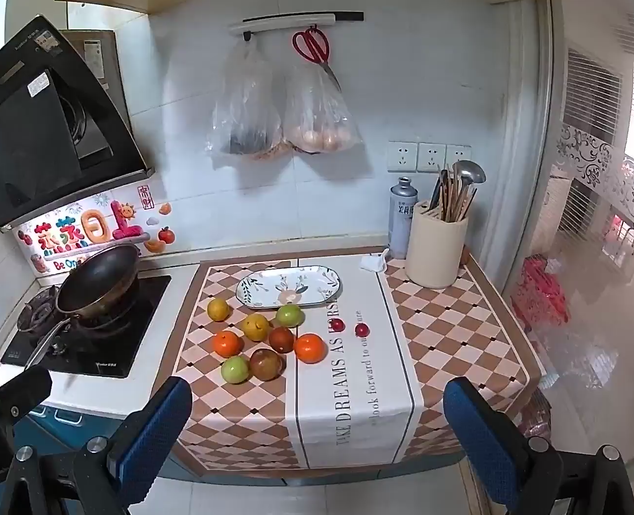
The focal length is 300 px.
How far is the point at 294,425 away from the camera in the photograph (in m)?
0.512

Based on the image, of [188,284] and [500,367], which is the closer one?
[500,367]

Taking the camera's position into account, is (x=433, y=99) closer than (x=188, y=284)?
Yes

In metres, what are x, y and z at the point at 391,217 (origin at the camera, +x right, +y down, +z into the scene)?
(0.216, -0.118, 0.857)

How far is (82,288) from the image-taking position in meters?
0.743

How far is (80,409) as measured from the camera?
1.651 feet

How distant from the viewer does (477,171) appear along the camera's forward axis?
25.86 inches

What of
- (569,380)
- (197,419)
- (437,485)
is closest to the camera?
(197,419)

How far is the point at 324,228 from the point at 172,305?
0.515 metres

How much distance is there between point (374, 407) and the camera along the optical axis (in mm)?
514

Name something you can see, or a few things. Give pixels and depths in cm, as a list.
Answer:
- spray can (403, 216): 83.1 cm
- checkered cloth (241, 420): 50.7 cm
- wok (99, 278): 79.0 cm
- cream utensil holder (437, 248): 71.5 cm
- empty oval patterned plate (289, 286): 82.0 cm

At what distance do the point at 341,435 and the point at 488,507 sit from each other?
91.6 cm

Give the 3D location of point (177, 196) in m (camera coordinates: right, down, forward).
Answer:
(-0.424, -0.196, 0.843)

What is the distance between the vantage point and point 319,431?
527mm

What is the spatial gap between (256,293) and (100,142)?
2.060 feet

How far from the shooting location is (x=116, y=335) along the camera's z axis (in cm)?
69.8

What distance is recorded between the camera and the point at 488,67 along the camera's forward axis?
0.636 m

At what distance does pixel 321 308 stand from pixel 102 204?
804 millimetres
